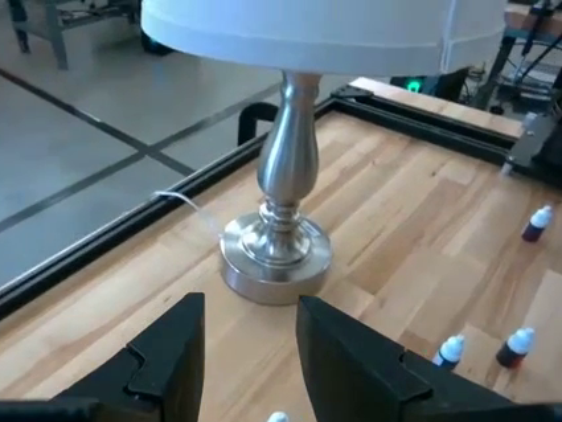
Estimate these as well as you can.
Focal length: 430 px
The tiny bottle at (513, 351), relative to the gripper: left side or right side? right
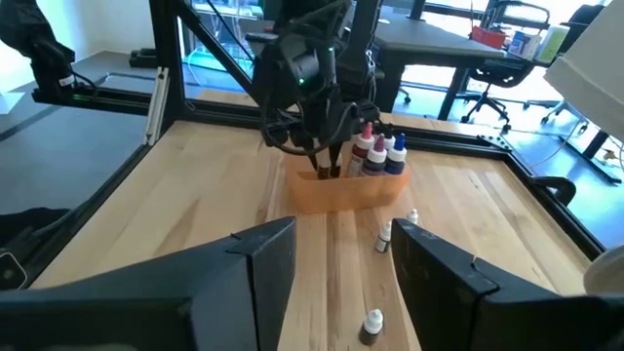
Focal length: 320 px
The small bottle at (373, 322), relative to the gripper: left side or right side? right
